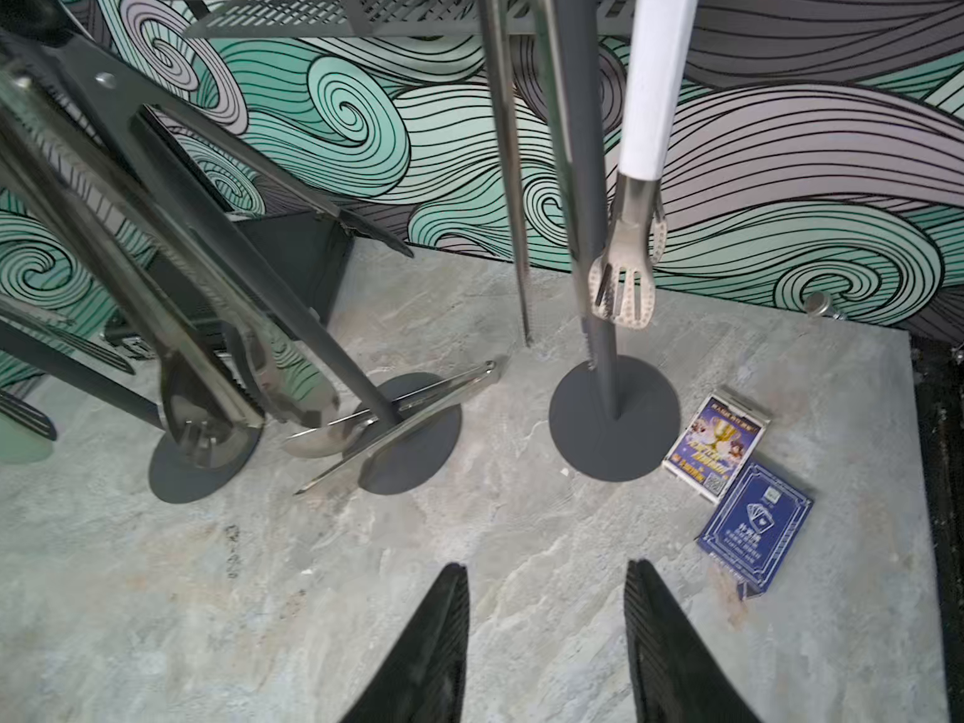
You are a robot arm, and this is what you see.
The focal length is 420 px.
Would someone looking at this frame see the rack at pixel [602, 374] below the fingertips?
no
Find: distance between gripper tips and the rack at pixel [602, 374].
12.0 inches
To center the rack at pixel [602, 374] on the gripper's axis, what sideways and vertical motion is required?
right by 2.3 inches, then down by 4.4 inches
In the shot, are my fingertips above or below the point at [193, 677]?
above
